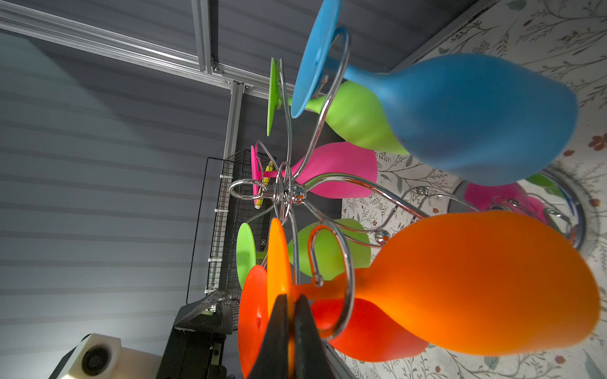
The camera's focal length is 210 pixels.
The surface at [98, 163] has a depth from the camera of 529 millimetres.
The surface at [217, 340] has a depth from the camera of 262 millimetres.
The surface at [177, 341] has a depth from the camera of 235 millimetres.
